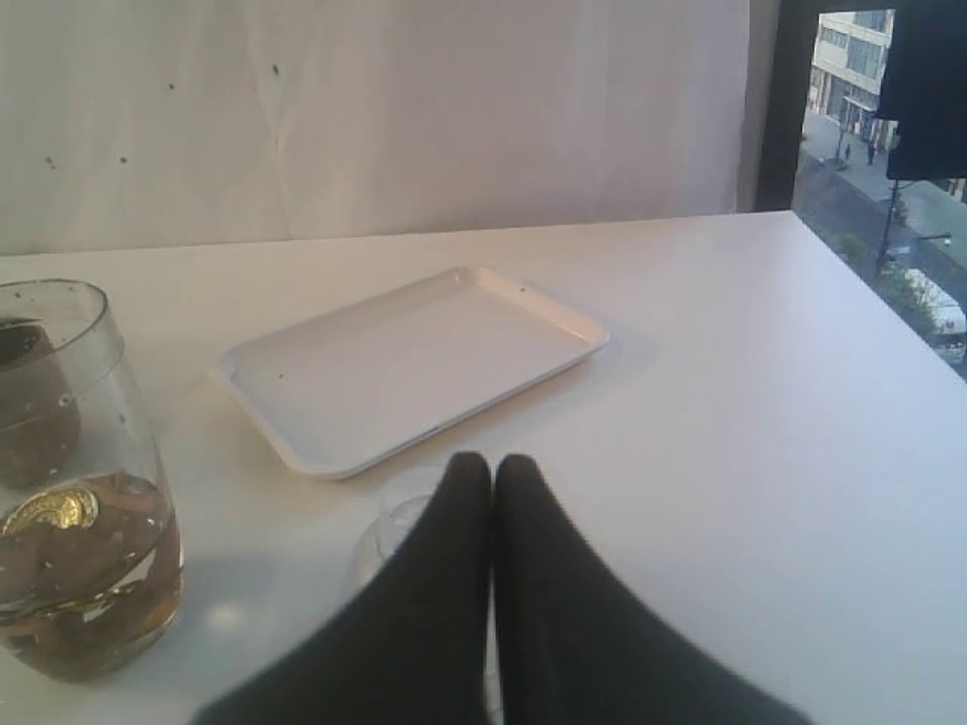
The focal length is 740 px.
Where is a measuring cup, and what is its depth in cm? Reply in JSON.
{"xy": [68, 482], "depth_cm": 27.2}
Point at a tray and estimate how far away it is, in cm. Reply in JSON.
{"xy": [407, 364], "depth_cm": 52.1}
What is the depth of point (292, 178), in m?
0.712
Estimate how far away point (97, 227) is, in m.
0.733
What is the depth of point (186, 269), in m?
0.707
